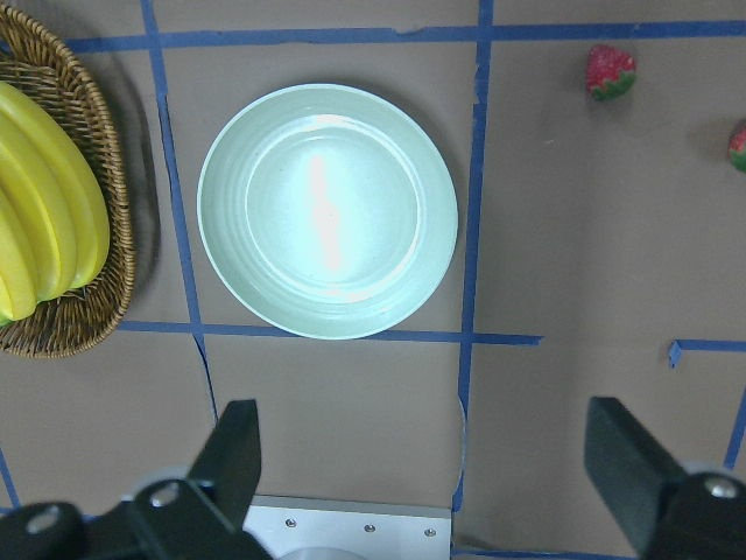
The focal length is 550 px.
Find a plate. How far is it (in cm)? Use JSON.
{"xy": [328, 216], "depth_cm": 42.4}
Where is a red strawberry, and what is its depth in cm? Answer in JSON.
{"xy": [610, 72], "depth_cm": 34.9}
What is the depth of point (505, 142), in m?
0.40
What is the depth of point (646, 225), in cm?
41.1
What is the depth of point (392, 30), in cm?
37.7
